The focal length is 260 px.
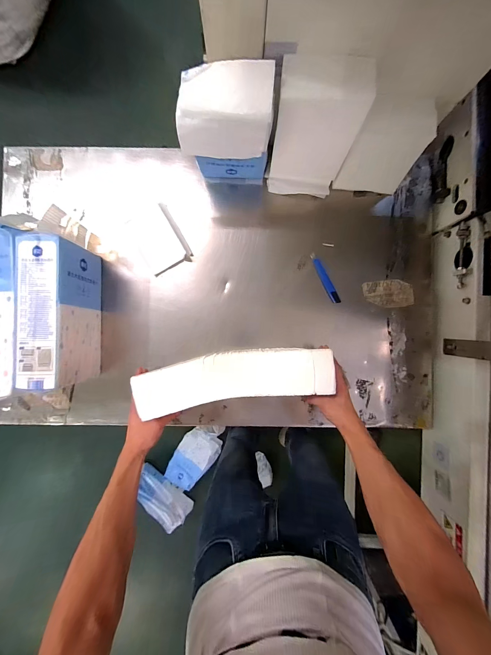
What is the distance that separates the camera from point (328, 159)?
1.893ft

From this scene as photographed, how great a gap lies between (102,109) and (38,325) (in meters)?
1.629

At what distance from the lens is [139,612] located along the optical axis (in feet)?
4.046

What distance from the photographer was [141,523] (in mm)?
1369

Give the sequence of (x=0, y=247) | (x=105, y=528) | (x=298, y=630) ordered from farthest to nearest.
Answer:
(x=0, y=247), (x=105, y=528), (x=298, y=630)

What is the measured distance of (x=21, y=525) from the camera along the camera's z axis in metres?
1.475

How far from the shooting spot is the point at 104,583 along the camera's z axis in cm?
35.0

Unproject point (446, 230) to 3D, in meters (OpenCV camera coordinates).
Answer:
(0.511, -0.245, 0.658)

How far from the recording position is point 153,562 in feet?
4.351

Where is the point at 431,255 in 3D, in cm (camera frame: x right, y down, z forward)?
(48.7, -18.9, 67.9)

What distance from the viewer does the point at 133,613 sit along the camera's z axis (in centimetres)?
122.7

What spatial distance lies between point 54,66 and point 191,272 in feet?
5.452

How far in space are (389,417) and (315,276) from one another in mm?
404

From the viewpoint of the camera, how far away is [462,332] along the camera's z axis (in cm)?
61.2

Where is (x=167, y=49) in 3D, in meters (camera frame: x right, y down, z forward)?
(-0.397, -1.419, 1.324)

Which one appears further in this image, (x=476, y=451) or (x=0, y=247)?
(x=476, y=451)

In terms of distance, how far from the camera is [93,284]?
0.621 m

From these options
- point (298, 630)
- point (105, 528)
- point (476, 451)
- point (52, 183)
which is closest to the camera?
point (298, 630)

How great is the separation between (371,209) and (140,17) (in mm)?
1561

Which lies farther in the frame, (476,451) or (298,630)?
(476,451)

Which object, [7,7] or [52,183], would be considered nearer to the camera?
[52,183]

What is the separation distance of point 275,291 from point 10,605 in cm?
216.7

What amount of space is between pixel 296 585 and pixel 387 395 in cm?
44.3
